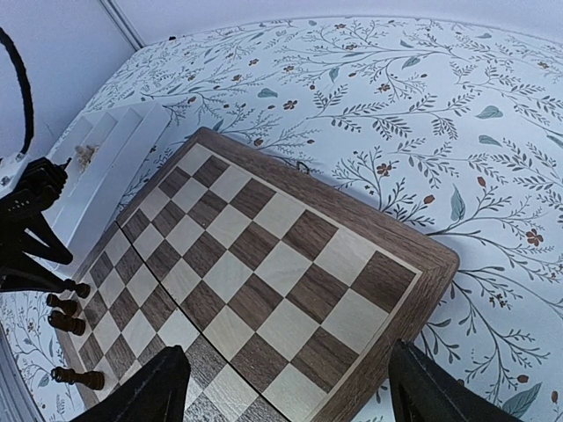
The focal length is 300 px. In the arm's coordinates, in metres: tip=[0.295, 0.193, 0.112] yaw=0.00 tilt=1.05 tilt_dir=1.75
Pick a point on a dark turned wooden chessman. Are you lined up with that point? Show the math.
Dark turned wooden chessman: pixel (92, 378)
Going straight down, the gripper lands at: (329, 369)
Offset right in the image ~ -0.193 m
Offset up in the image ~ -0.018 m
Image right, in the arm's axes = (cos(yaw), sin(yaw)) = (cos(0.00), sin(0.00)) = (1.000, 0.000)
Image up, in the arm's axes = (-sin(yaw), cos(yaw)) = (0.000, 1.000)
Move = offset right * image right + offset up * image up = -0.193 * (1.000, 0.000) + (-0.018) * (0.000, 1.000) = (-0.193, -0.018) m
New position = tip + move = (0.295, 0.193) + (-0.193, -0.018) = (0.102, 0.175) m
Distance to move = sqrt((-0.193)**2 + (-0.018)**2) = 0.194 m
Lined up (within 0.02 m)? 0.194 >= 0.02, so no
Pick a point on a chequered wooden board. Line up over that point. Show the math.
Chequered wooden board: pixel (222, 267)
Going straight down, the gripper lands at: (329, 369)
Offset right in the image ~ -0.074 m
Offset up in the image ~ 0.077 m
Image right, in the arm's axes = (cos(yaw), sin(yaw)) = (cos(0.00), sin(0.00)) = (1.000, 0.000)
Image up, in the arm's axes = (-sin(yaw), cos(yaw)) = (0.000, 1.000)
Move = offset right * image right + offset up * image up = -0.074 * (1.000, 0.000) + 0.077 * (0.000, 1.000) = (-0.074, 0.077) m
New position = tip + move = (0.295, 0.193) + (-0.074, 0.077) = (0.221, 0.270) m
Distance to move = sqrt((-0.074)**2 + 0.077**2) = 0.107 m
Already lined up (within 0.02 m)? 0.107 >= 0.02, so no
